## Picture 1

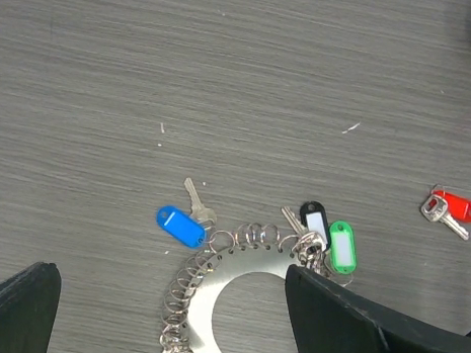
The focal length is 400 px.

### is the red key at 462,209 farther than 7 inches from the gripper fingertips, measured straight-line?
yep

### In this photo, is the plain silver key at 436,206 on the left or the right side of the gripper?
right

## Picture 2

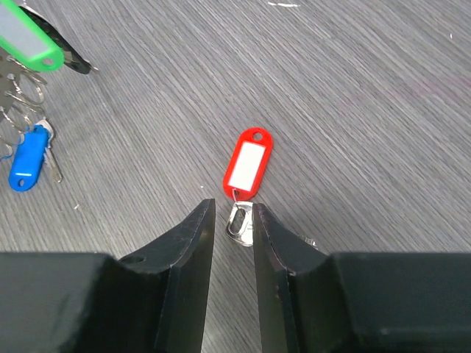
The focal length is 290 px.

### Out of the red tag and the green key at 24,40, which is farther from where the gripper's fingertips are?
green key

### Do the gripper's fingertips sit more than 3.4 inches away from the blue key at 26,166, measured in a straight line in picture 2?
yep

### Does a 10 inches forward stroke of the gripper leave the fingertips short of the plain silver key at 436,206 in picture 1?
nope

